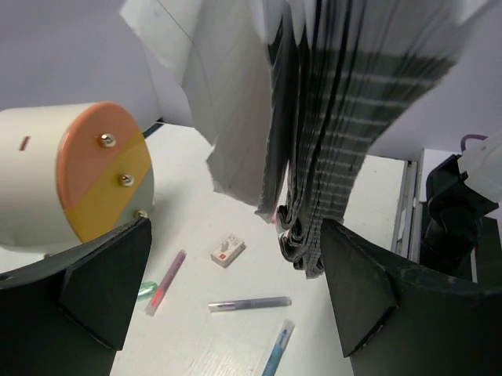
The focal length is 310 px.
the small white box seen at (230, 248) aperture needed: 33 mm
the small white box seen at (230, 248) to the pink marker seen at (166, 282) straight line: 116 mm
depth of the pink marker seen at (166, 282): 493 mm
the small white box seen at (230, 248) real-world length: 56 mm
